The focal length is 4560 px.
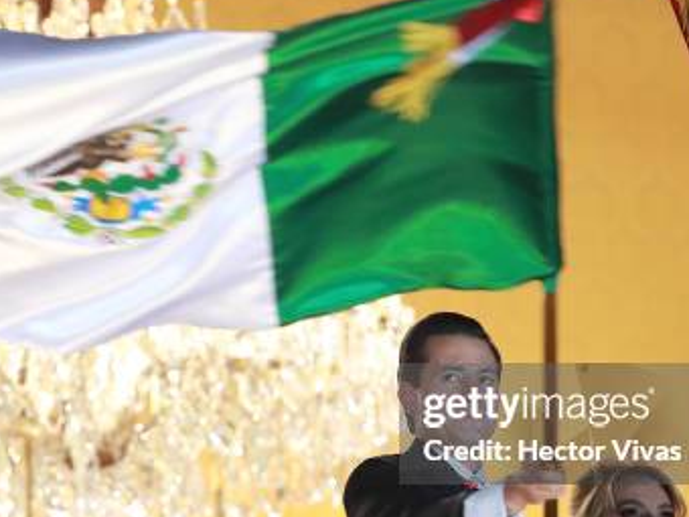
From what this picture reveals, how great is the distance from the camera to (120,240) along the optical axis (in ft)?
26.7

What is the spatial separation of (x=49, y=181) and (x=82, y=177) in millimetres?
66

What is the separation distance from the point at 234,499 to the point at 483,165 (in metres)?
6.36

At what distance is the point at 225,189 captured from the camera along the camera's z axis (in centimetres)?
833

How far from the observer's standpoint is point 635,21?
1593 centimetres

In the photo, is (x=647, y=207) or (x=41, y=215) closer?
(x=41, y=215)

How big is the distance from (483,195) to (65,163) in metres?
0.78

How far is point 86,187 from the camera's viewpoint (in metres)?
8.27

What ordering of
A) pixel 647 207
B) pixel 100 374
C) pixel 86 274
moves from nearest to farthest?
1. pixel 86 274
2. pixel 100 374
3. pixel 647 207

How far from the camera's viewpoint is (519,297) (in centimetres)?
1539

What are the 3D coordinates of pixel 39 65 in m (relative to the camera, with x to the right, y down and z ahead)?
(-0.55, -0.35, 8.26)

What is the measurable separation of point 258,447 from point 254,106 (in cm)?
564

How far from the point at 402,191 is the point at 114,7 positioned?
17.5 feet

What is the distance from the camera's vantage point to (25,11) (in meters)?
13.4

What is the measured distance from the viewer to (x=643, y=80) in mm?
15799

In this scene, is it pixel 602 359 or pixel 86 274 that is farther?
pixel 602 359

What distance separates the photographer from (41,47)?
8.36m

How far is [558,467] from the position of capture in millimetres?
8800

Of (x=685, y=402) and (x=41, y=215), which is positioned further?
(x=685, y=402)

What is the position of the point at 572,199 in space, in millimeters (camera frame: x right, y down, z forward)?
(776, -200, 15536)

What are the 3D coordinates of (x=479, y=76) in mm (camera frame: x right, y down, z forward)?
(243, -329, 8232)

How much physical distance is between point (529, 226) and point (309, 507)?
719cm

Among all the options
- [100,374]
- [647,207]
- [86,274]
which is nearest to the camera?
[86,274]
